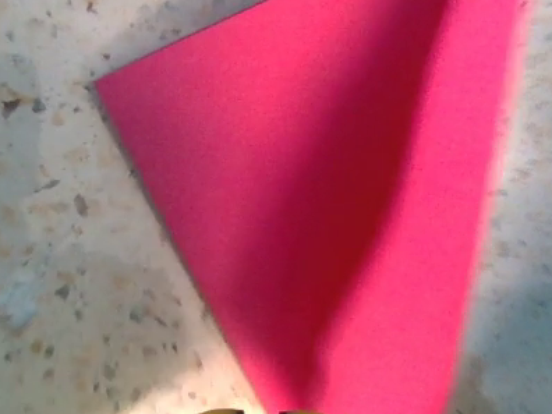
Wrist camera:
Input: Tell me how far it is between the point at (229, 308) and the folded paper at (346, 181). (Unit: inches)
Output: 1.4
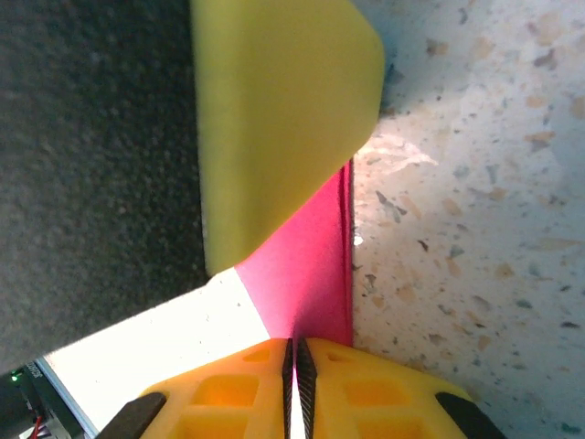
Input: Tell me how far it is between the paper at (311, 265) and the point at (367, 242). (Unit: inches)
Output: 0.6
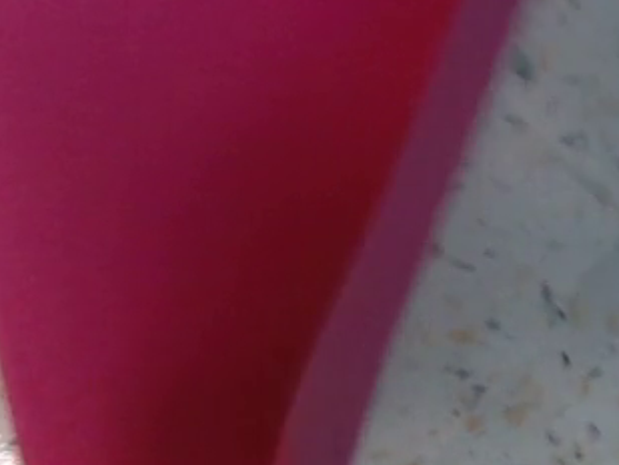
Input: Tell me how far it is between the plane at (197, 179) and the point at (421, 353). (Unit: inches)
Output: 1.7
